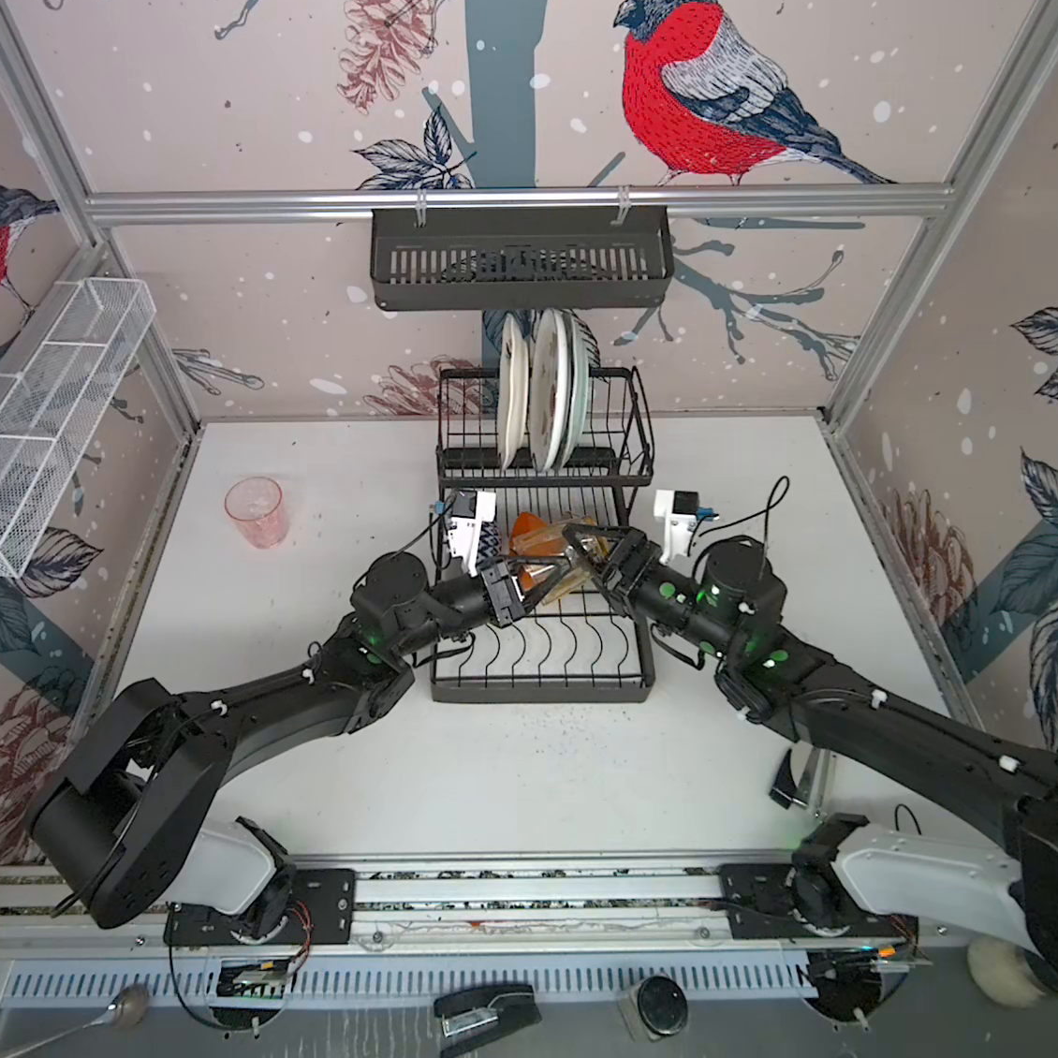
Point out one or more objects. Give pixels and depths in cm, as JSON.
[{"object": "pink plastic cup", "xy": [259, 506], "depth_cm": 102.1}, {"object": "cream white plate", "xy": [513, 361], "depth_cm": 76.2}, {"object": "aluminium base rail", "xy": [606, 922], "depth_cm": 73.8}, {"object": "mint green plate", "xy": [566, 350], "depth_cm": 76.8}]
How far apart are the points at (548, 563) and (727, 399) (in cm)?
69.7
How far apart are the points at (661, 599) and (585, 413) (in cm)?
23.4
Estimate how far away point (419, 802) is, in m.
0.82
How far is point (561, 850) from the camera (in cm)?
79.5
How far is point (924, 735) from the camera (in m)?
0.51
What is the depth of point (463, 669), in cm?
90.7
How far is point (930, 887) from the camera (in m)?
0.55
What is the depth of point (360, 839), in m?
0.81
